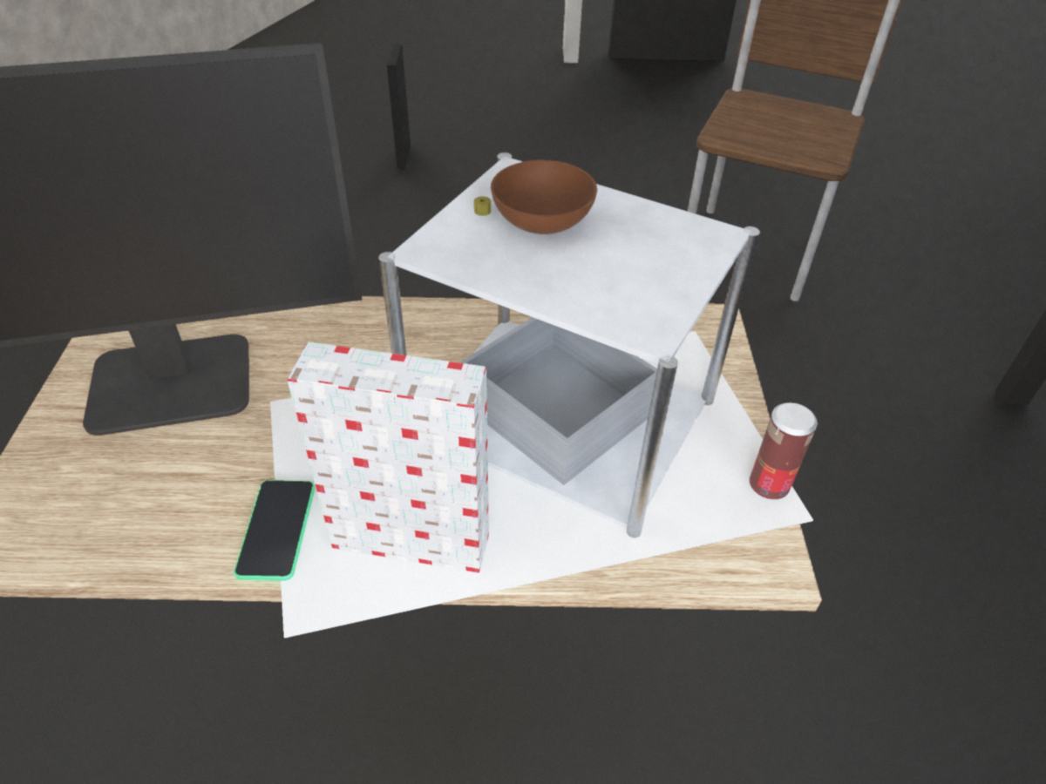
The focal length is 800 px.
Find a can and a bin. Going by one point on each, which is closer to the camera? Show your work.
Can: pixel (782, 450), depth ≈ 97.0 cm
Bin: pixel (562, 395), depth ≈ 115.2 cm
Depths: 97.0 < 115.2
Answer: can
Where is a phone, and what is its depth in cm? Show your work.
Location: (275, 530)
Opposite edges: (248, 524), (303, 537)
Apparent size = √((303 − 248)² + (537 − 524)²) = 57 px
Physical size ≈ 7.1 cm
Distance from the camera = focal length × physical size ÷ apparent size = 800 × 7.1 ÷ 57 = 99.6 cm
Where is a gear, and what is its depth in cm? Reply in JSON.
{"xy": [482, 206], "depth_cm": 95.9}
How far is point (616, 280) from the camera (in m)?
0.884
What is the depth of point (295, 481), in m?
1.036
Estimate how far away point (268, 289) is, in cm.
108.7
